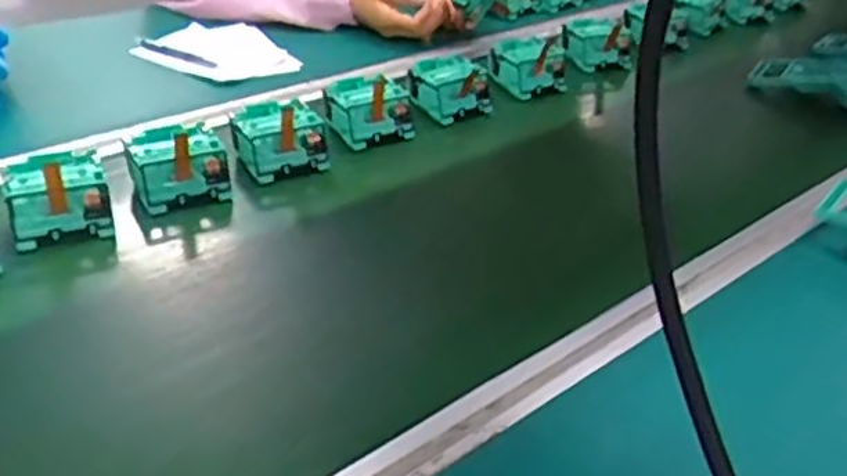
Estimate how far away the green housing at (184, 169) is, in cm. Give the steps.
Edges: (129, 175), (227, 156)
Real size ~ 8.5 cm
Size in pixels = sqrt((227 - 129)**2 + (175 - 156)**2) = 100 px
Focal length ~ 820 px
Distance = focal length * real size / size in pixels = 820 * 8.5 / 100 = 69.7 cm
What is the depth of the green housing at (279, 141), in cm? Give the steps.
Edges: (234, 149), (326, 128)
Real size ~ 8.7 cm
Size in pixels = sqrt((326 - 234)**2 + (149 - 128)**2) = 94 px
Distance = focal length * real size / size in pixels = 820 * 8.7 / 94 = 75.9 cm
